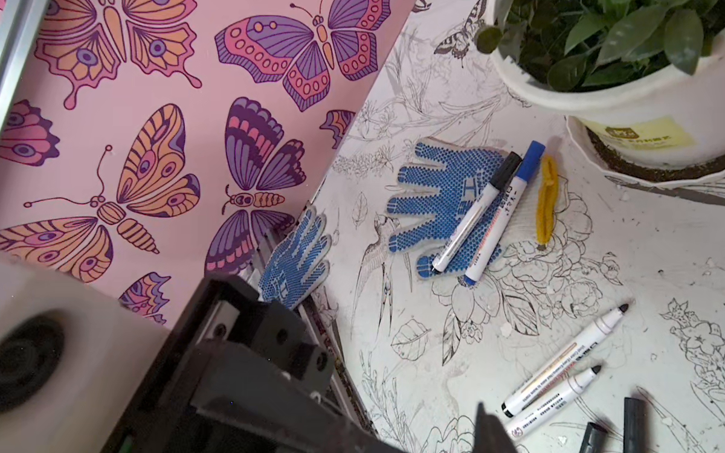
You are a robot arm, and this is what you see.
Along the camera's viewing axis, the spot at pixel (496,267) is 37.5 cm out.
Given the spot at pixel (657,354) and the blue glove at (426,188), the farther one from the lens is the blue glove at (426,188).
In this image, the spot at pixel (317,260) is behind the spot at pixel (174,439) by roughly 48.4 cm.
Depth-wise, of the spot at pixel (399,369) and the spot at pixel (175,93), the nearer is the spot at pixel (399,369).
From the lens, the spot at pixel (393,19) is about 66.1 cm away.
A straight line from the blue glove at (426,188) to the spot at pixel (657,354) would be 27.5 cm long.
